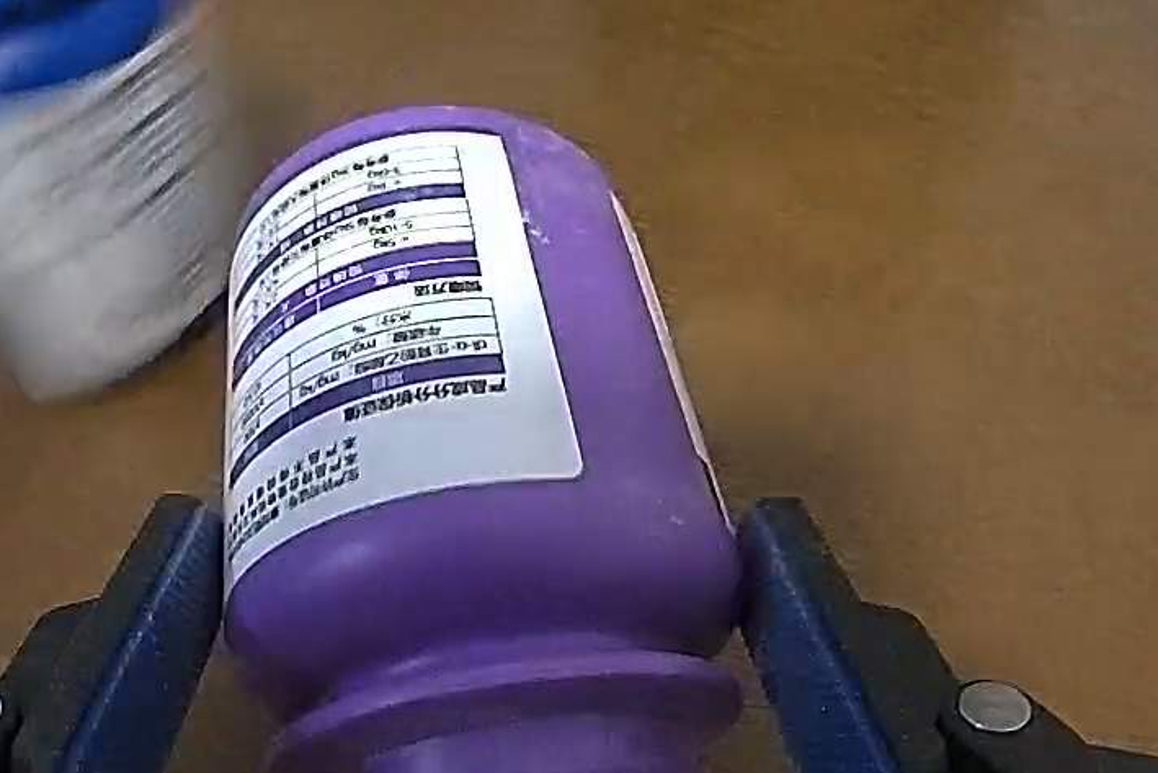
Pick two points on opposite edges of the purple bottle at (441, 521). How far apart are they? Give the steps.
Physical span ~ 5.5 cm
Edges: (225, 586), (701, 444)
Span in the image = sqrt((701 - 225)**2 + (586 - 444)**2) = 497 px
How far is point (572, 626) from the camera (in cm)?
9.2
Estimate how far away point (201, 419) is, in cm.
17.8
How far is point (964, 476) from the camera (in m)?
0.169
